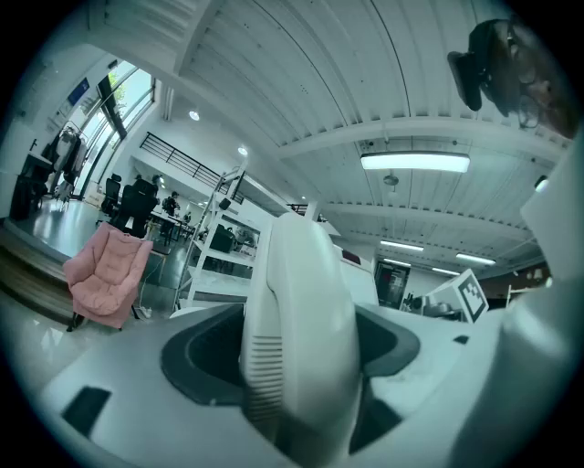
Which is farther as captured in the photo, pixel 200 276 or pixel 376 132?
pixel 200 276

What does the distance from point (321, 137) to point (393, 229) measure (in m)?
2.784

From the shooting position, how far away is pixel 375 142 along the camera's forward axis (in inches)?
54.73

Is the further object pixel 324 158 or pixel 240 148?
pixel 240 148

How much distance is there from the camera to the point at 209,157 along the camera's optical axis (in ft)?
19.171

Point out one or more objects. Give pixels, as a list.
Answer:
- handset (301, 330)

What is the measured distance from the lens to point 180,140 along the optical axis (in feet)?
15.117

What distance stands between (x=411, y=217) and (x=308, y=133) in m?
2.503

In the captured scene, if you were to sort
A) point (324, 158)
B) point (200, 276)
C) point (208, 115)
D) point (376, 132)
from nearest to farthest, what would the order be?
point (376, 132), point (200, 276), point (324, 158), point (208, 115)

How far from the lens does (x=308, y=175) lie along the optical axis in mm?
2715

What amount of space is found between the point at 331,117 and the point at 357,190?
1572mm

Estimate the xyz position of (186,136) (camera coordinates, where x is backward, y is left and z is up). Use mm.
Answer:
(-4733, 5032, 4561)

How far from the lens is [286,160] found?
2.313 meters

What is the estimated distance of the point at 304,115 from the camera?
4.666 feet

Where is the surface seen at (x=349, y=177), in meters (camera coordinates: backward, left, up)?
(-2.298, -1.016, 1.002)

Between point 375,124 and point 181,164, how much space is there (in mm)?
7826

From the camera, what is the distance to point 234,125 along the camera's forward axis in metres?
1.559

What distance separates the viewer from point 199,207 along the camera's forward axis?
659.0cm
